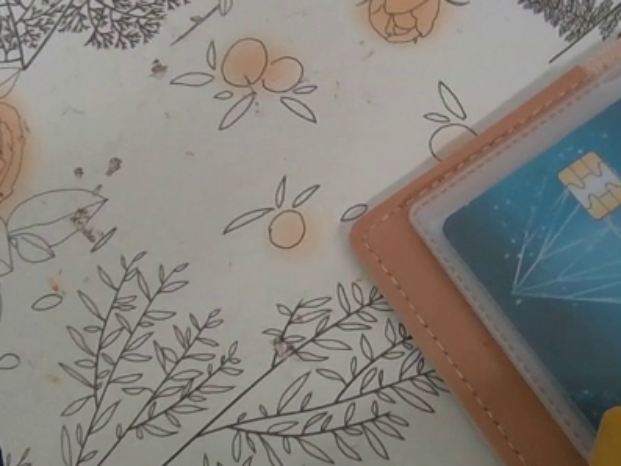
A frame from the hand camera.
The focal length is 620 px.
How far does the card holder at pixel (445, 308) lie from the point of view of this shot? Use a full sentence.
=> In camera coordinates, the card holder at pixel (445, 308) has a depth of 121 millimeters.
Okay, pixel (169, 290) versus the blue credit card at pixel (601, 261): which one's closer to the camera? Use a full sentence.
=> Between pixel (169, 290) and the blue credit card at pixel (601, 261), the one that comes first in depth is the blue credit card at pixel (601, 261).
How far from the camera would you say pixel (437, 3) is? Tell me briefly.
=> In camera coordinates, pixel (437, 3) has a depth of 139 millimeters.
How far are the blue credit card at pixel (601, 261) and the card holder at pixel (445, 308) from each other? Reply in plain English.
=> Straight-line distance, the blue credit card at pixel (601, 261) to the card holder at pixel (445, 308): 29 millimeters.
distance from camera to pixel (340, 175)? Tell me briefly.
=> The distance between the lens and pixel (340, 175) is 133 millimeters.
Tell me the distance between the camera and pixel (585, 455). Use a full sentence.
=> Relative to the camera, pixel (585, 455) sits at a depth of 108 millimeters.
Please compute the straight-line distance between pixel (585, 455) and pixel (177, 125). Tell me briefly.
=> The Euclidean distance from pixel (585, 455) to pixel (177, 125) measures 106 millimeters.
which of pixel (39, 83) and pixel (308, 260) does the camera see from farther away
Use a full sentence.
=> Of pixel (39, 83) and pixel (308, 260), the one with the larger depth is pixel (39, 83).
